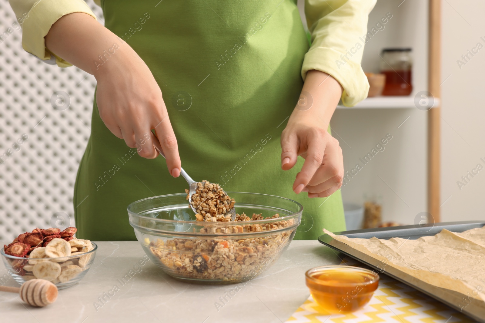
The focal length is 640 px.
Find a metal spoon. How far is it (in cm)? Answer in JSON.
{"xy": [188, 180], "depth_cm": 81.6}
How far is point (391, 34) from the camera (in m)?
1.78
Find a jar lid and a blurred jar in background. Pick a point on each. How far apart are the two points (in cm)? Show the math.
Jar lid: pixel (397, 50), depth ≈ 164.8 cm
Blurred jar in background: pixel (396, 71), depth ≈ 169.4 cm
Offset in the image plane ≈ 5.0 cm
Depth offset = 169.4 − 164.8 = 4.6 cm
Straight-line distance = √(offset in the image plane² + depth offset²) = √(5.0² + 4.6²) = 6.8 cm
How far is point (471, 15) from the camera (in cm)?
176.2
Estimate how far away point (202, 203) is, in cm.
79.3
